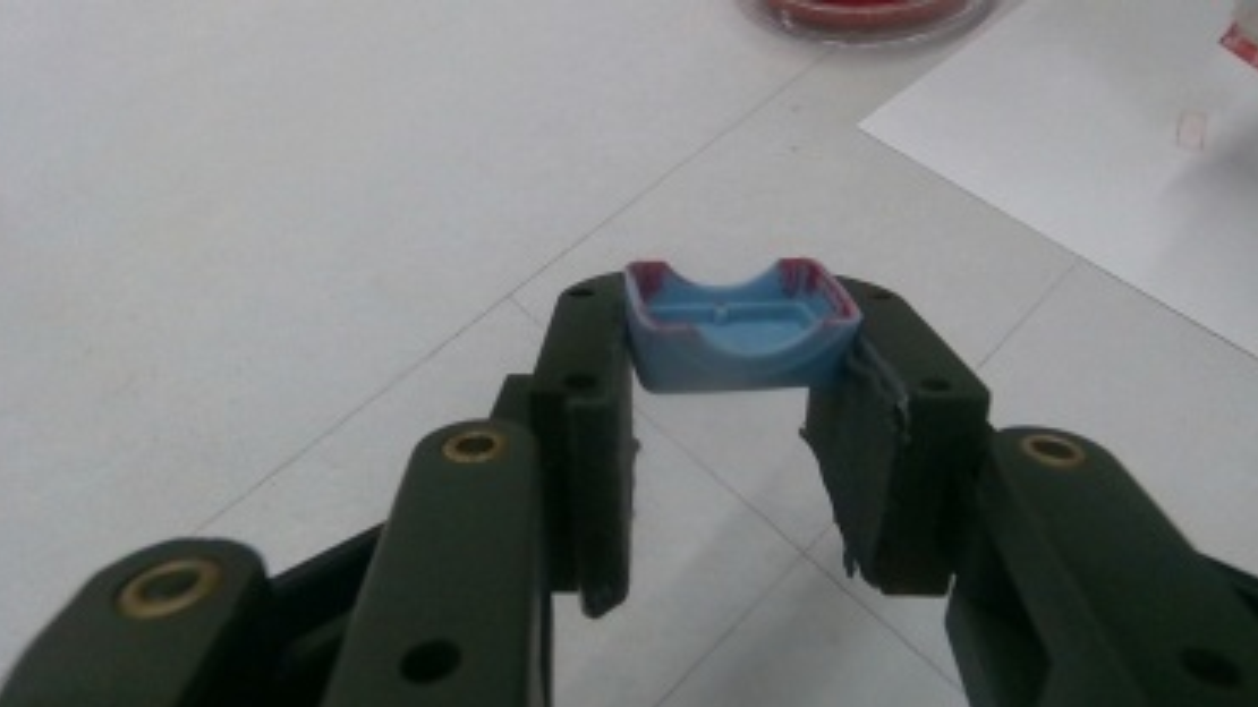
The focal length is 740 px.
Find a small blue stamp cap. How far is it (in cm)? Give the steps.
Pixel: (736, 321)
Opposite edges: (630, 328), (862, 323)
Apparent size = sqrt((862 - 630)^2 + (328 - 323)^2) = 232 px
Real size ≈ 3.1 cm
Depth = focal length * real size / apparent size = 740 * 3.1 / 232 = 9.9 cm
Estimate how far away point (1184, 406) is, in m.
0.141
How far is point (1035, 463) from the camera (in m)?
0.076
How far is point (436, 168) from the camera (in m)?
0.200
